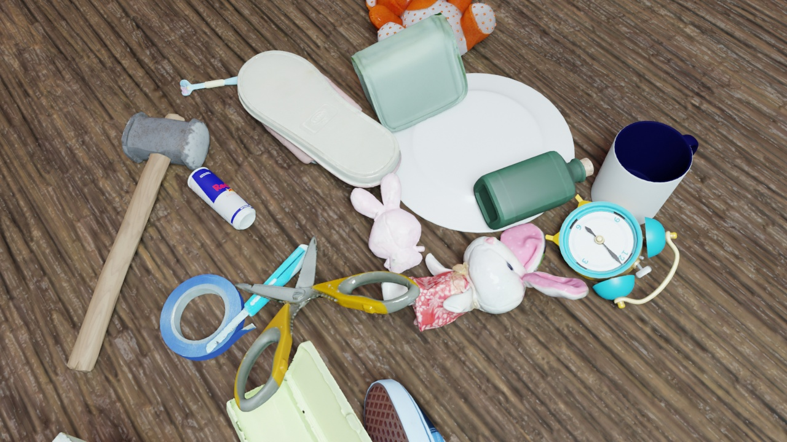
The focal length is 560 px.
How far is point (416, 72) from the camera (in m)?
0.66
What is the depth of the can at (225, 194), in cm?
68.6
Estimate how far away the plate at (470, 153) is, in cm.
70.8
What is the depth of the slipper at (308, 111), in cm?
71.8
